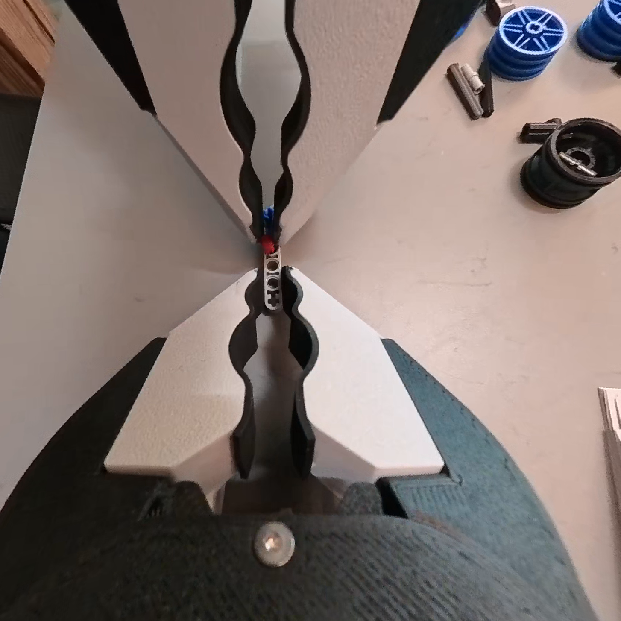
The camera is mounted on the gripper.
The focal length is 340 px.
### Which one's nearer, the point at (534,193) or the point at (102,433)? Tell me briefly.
The point at (102,433), by the look of it.

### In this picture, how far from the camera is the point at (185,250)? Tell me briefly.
15.6 cm from the camera.

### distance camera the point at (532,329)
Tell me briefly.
I'd say 15.3 cm.

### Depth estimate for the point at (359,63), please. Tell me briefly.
The camera is 7.7 cm from the point at (359,63).

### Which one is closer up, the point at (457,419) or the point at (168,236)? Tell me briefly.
The closer one is the point at (457,419).

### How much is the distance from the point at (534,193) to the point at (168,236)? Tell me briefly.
My estimate is 16.8 cm.

